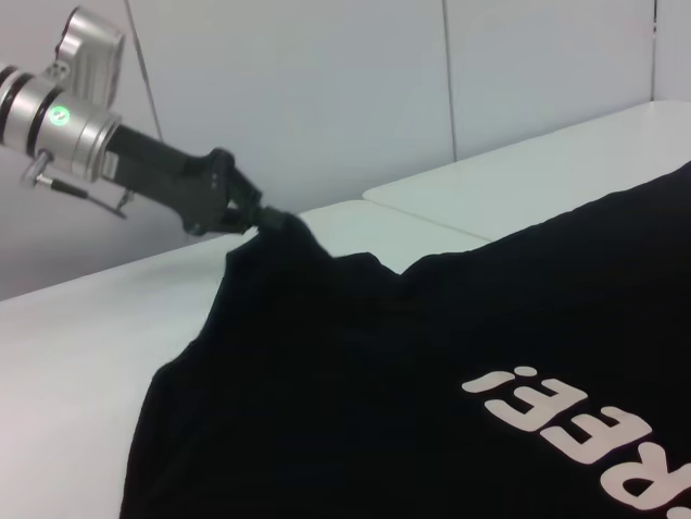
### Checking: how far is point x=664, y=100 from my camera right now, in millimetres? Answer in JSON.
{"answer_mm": 1101}

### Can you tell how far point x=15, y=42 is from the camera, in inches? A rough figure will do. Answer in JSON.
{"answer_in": 28}

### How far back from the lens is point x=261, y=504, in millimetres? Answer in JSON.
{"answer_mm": 341}

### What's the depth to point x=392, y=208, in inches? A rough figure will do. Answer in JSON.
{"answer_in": 31}

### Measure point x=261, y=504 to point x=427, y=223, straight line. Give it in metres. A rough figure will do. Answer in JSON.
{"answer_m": 0.44}

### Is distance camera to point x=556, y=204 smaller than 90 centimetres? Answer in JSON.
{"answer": true}

